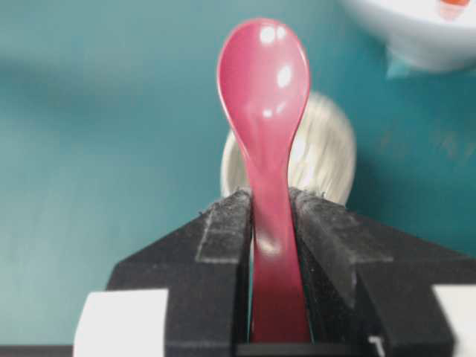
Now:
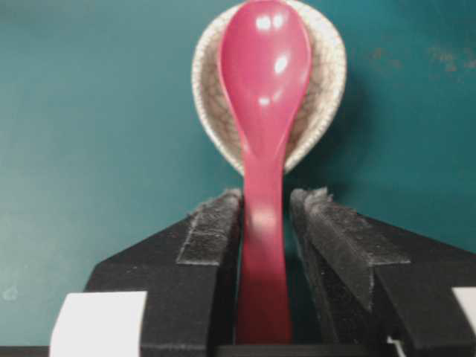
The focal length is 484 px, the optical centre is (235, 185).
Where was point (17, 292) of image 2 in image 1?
out of view
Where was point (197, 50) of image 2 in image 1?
[227, 148]
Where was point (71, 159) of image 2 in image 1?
[120, 239]
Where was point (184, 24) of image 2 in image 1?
[215, 114]
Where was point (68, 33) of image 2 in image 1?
[116, 124]
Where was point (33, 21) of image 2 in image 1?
[87, 112]
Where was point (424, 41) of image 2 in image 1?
[428, 128]
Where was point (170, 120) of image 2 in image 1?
[204, 204]
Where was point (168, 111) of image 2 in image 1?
[202, 195]
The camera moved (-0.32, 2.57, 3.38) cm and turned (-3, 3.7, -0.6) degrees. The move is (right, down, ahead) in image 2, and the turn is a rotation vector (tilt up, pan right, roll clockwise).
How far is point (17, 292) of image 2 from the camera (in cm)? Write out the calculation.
In image 1: out of view, so can't triangulate
Depth ≈ 18.4 cm
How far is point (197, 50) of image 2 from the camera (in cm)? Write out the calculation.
In image 1: (227, 148)
Lens distortion: small
Corrected for the turn = (227, 148) rotated by (3, -3.7, 0.6) degrees = (196, 122)
Shift in y = 122 − 50 = 72 px
Pixels from centre = 122 − 185 = -63 px
Depth = (focal length × move down − pixels from centre × move ahead) ÷ shift = (484 × 2.57 − (-63) × 3.38) ÷ 72 = (1243.88 − (-212.94)) ÷ 72 = 1456.82 ÷ 72 = 20.2 cm
